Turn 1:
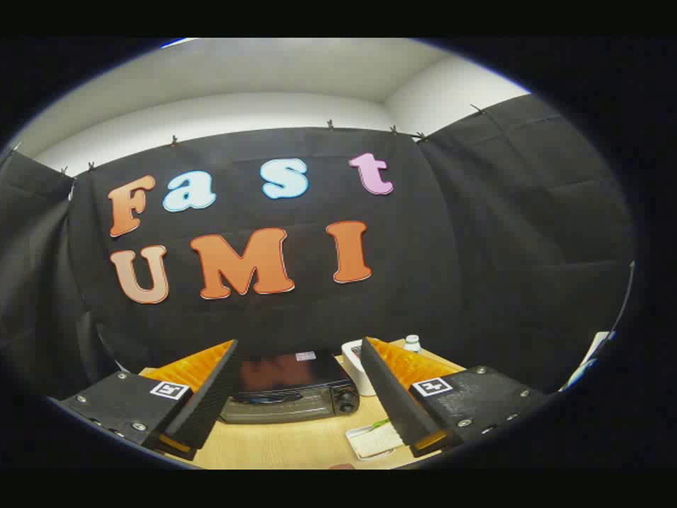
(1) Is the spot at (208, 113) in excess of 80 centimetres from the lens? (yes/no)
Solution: Yes
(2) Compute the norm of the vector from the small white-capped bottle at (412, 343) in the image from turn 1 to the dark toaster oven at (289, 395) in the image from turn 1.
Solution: ~39.8 centimetres
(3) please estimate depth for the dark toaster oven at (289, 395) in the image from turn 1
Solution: ~38.7 centimetres
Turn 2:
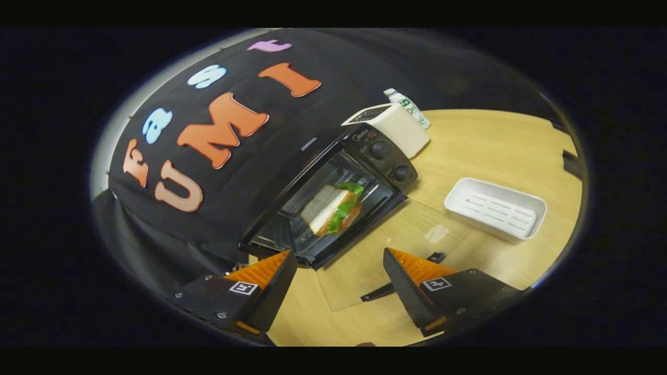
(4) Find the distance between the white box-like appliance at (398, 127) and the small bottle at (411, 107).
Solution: ~15.3 centimetres
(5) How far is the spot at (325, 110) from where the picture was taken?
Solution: ~71.8 centimetres
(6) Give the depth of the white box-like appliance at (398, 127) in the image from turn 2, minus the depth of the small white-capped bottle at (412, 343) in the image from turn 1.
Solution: -26.6 centimetres
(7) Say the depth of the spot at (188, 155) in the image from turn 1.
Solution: ~79.4 centimetres
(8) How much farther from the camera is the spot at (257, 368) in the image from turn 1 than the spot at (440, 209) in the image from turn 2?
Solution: 27.1 centimetres
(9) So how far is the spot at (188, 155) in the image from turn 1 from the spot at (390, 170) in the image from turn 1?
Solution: ~96.7 centimetres
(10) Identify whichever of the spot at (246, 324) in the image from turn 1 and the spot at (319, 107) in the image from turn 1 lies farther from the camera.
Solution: The spot at (319, 107) in the image from turn 1
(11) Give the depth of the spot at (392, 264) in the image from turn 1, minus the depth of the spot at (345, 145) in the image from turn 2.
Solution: 75.6 centimetres
